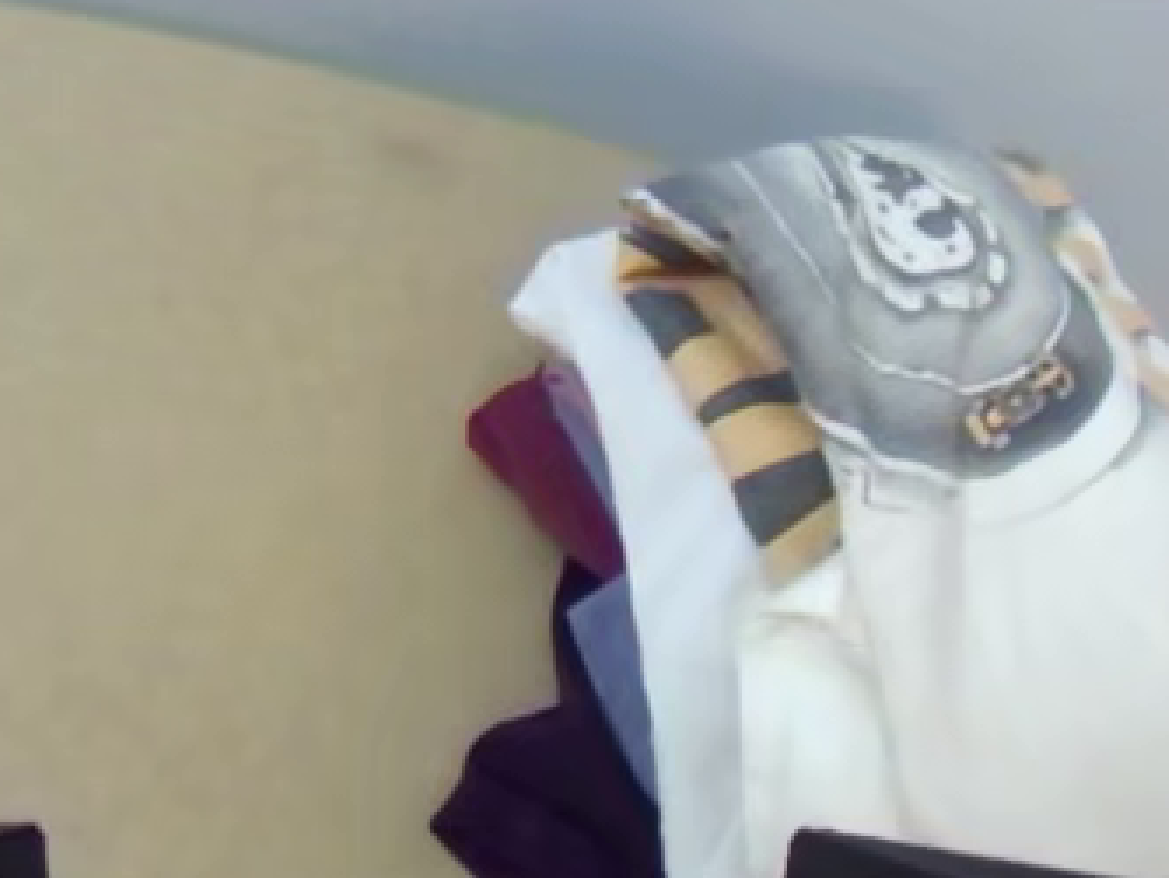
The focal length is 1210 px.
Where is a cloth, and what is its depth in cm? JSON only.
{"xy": [523, 442], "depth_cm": 39.5}
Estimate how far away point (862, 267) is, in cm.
28.3
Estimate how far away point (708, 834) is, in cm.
29.6
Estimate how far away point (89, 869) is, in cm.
32.9
